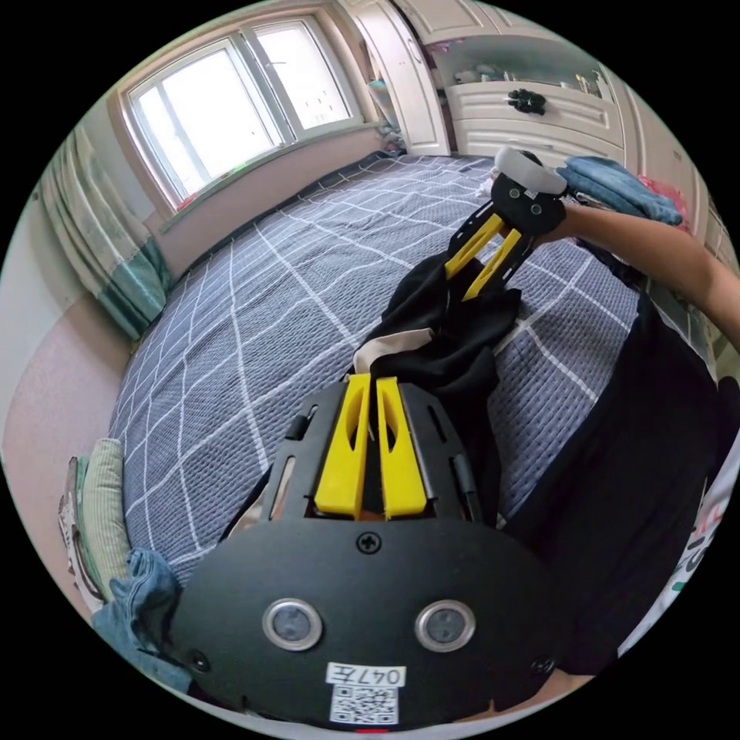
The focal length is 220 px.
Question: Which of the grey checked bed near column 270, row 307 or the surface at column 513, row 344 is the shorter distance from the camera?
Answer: surface at column 513, row 344

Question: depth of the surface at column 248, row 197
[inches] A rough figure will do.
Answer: 42

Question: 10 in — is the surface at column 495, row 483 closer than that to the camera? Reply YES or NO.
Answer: YES

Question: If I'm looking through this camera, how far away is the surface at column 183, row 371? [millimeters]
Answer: 463

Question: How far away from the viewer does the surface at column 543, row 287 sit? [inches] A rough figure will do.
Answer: 12

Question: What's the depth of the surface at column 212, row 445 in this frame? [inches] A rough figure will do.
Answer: 12

